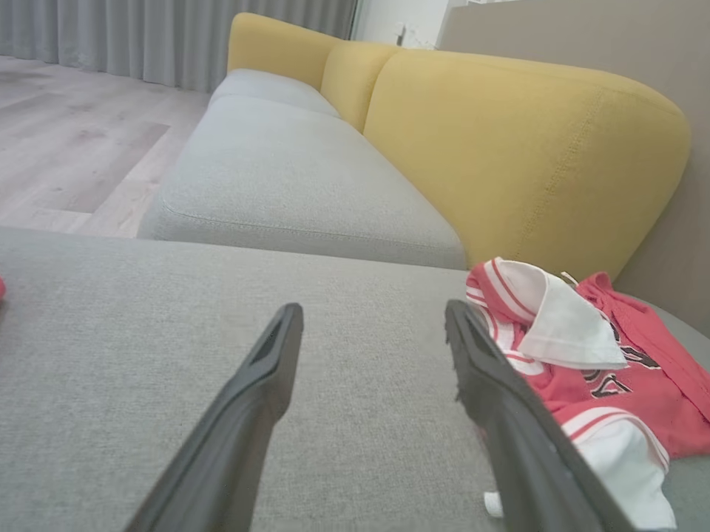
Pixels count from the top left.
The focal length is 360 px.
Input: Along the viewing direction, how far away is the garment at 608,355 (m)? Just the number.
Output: 0.304
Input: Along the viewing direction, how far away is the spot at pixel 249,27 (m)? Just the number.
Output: 2.376
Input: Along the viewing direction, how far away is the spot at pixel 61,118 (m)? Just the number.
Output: 1.783
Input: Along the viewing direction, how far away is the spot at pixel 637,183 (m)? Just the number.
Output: 0.593
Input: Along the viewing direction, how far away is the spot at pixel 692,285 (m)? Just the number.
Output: 0.615
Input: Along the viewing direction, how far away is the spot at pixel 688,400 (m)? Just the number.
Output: 0.318
